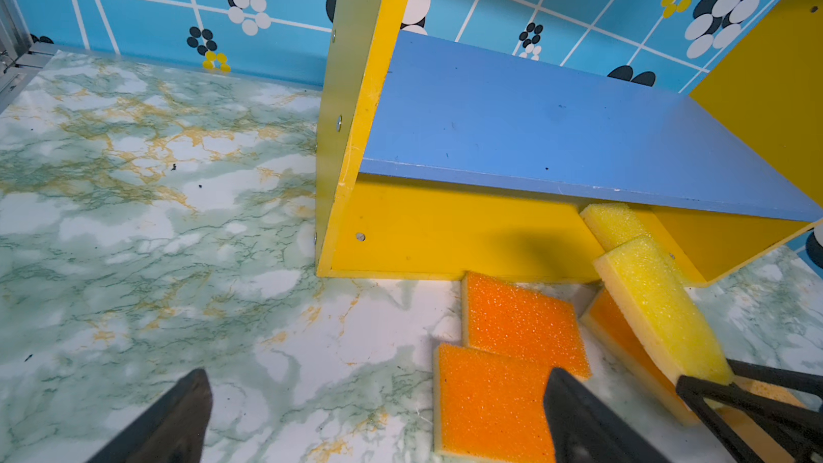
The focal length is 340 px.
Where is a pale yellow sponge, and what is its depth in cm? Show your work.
Location: (671, 329)
Edges: (637, 337), (693, 302)
Span in the image = √((693 - 637)² + (337 - 302)²) = 66 px
Real span ≈ 5.6 cm
Depth = focal length · real span / span in the image = 340 · 5.6 / 66 = 28.8 cm
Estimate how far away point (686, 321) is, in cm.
26.8
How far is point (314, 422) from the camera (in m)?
0.25
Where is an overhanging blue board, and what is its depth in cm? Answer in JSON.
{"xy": [482, 116], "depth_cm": 29.8}
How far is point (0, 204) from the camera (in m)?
0.29
